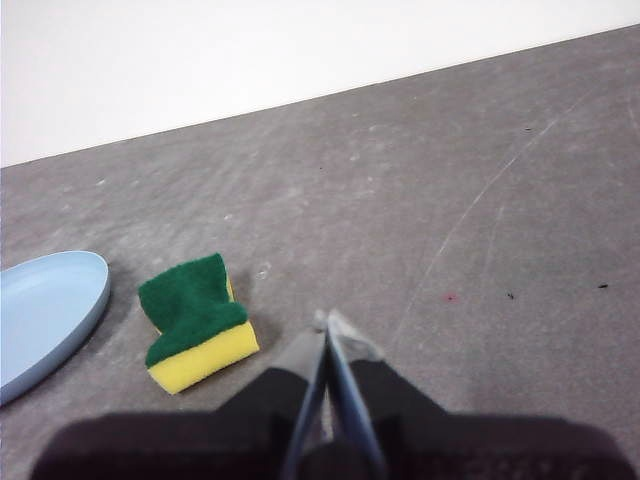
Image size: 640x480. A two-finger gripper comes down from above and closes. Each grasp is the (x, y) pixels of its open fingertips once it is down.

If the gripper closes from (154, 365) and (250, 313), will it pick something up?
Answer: Yes

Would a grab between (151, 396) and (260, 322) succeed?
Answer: Yes

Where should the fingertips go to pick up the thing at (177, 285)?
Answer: [[142, 389], [260, 315]]

